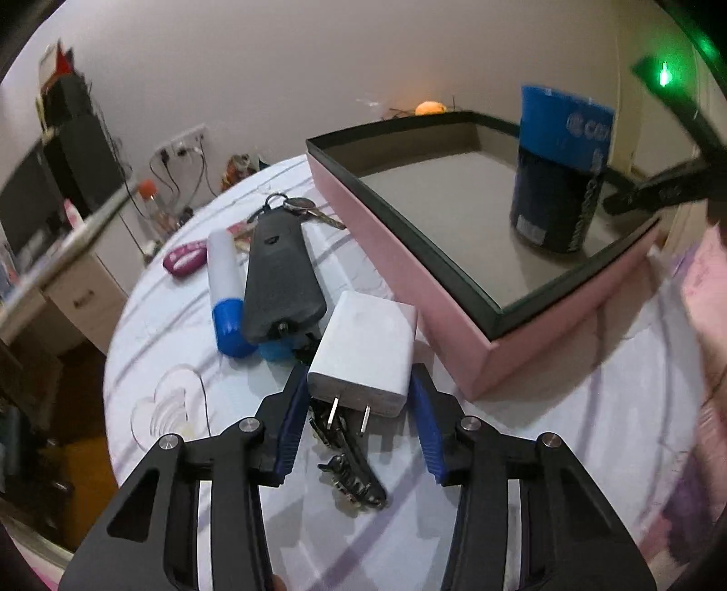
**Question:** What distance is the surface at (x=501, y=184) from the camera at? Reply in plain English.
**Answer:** It's roughly 251 mm from the lens.

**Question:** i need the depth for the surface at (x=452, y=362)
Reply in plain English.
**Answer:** Looks like 123 mm.

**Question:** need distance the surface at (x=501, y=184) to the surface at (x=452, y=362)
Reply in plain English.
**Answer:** ~225 mm

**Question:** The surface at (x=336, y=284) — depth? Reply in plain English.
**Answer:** Roughly 186 mm.

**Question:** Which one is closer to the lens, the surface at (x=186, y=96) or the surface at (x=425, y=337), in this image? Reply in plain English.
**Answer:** The surface at (x=425, y=337) is nearer the lens.

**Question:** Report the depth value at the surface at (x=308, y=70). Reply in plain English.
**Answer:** 844 mm, roughly.

